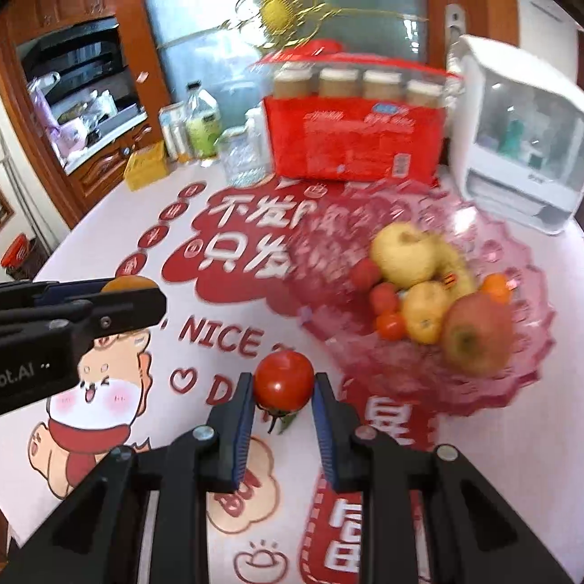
> A curtain drawn sideways across the camera's view hides the tomato at (284, 380) sooner than the tangerine at (497, 287). Was it drawn from the right or left?
Left.
> Suppose the tomato at (284, 380) slid a tiny bit left within the picture. Would its on-screen distance from the tangerine at (497, 287) grow?
Yes.
> Suppose we store range-from-camera for the tangerine at (497, 287) and the tomato at (284, 380). Which gets the minimum of the two ranges, the tangerine at (497, 287) or the tomato at (284, 380)?
The tomato.
